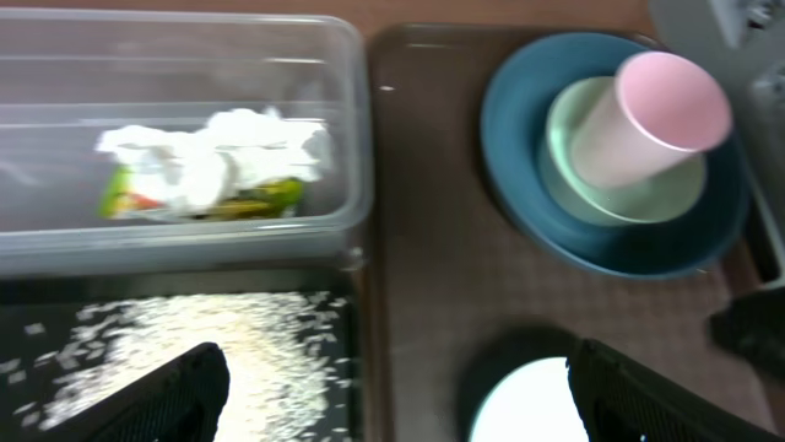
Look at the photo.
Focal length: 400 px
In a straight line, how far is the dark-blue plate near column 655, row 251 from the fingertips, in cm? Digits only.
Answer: 27.7
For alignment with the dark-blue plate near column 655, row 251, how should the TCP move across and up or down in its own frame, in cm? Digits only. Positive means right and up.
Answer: [19.3, -7.6]
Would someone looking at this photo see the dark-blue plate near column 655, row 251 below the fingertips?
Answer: no
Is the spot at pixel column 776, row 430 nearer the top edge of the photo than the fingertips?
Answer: no
